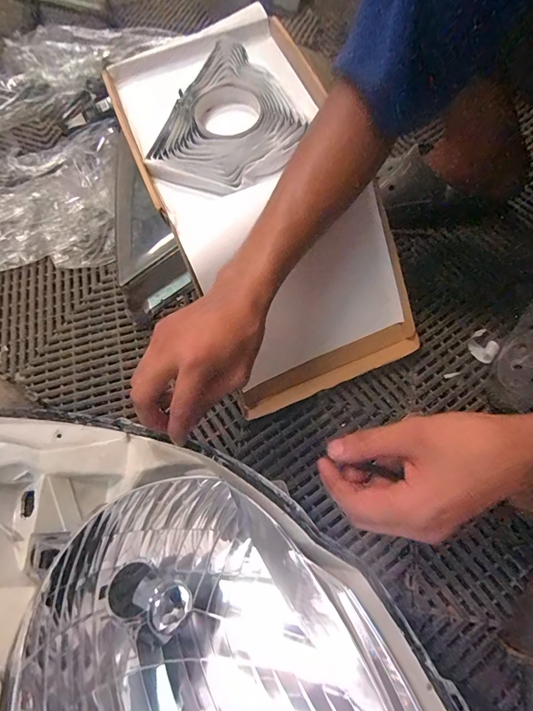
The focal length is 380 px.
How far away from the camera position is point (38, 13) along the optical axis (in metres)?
0.751

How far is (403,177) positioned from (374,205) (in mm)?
148

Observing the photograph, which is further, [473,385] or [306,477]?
[473,385]

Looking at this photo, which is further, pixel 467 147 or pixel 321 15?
pixel 321 15

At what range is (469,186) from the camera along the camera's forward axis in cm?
52.7

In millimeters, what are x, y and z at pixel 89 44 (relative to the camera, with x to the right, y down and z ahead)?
(-303, -532, 660)

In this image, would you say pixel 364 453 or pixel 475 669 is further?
pixel 475 669

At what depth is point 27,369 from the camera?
48.3 centimetres

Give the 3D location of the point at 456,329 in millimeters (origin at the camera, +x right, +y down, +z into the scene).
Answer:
(246, -33, 503)

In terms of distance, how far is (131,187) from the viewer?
53.9 centimetres

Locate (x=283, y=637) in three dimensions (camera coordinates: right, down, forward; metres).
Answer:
(0.014, 0.238, 0.310)

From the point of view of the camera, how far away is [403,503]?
9.34 inches

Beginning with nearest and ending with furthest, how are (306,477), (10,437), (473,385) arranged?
1. (10,437)
2. (306,477)
3. (473,385)

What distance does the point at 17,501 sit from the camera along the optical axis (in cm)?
30.6

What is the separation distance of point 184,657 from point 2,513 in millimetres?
189

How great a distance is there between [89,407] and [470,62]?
51.0 centimetres

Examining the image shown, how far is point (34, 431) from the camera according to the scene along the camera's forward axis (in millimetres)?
336

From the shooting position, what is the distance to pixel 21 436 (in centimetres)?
32.9

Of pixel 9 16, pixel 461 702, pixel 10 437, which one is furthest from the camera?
pixel 9 16

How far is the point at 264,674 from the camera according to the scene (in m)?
0.293

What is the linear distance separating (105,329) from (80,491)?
24.3cm

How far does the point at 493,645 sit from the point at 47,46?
41.28 inches

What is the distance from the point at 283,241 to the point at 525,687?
44.6 cm
